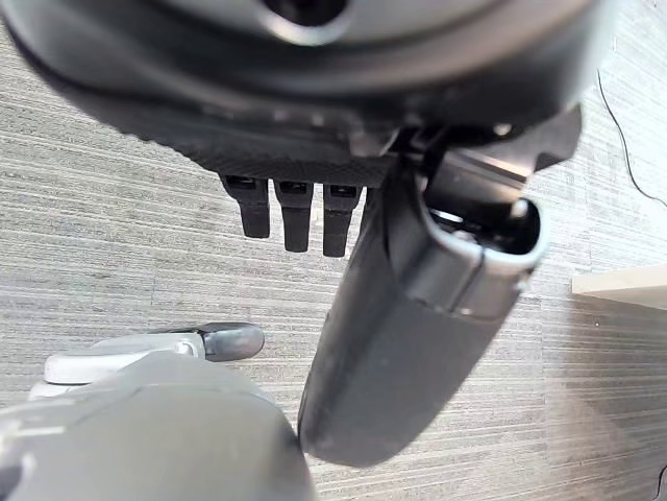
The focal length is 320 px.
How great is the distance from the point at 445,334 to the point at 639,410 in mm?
1231

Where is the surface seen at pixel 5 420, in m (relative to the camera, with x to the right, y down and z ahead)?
(-0.155, 0.071, 0.139)

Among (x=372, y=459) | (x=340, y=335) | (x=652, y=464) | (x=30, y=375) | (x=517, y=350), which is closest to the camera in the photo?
(x=340, y=335)

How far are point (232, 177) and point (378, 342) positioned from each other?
74mm

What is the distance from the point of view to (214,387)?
0.476 feet

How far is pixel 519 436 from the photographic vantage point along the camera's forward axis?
28.98 inches

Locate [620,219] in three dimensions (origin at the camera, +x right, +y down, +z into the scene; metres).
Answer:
(0.861, -0.136, 0.999)

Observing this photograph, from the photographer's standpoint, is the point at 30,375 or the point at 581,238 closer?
the point at 30,375

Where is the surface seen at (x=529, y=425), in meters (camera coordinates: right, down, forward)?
(0.430, 0.385, 0.751)

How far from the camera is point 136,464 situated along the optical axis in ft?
0.454

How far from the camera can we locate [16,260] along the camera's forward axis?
476 mm

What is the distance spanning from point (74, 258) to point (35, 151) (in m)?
0.184

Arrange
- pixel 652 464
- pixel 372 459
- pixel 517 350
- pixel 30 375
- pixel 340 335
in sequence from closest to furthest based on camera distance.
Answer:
pixel 340 335
pixel 372 459
pixel 30 375
pixel 517 350
pixel 652 464

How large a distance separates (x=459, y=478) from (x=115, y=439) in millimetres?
728

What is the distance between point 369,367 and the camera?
0.233ft

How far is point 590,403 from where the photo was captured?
82.9 centimetres

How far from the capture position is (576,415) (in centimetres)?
80.6

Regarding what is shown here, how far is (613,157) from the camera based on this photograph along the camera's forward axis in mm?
1039

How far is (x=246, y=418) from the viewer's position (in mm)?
120

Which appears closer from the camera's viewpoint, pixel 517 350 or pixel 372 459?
pixel 372 459

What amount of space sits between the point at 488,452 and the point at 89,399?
0.781 m

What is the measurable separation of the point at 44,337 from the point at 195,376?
49.8 cm

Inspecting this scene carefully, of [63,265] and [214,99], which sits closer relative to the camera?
[214,99]
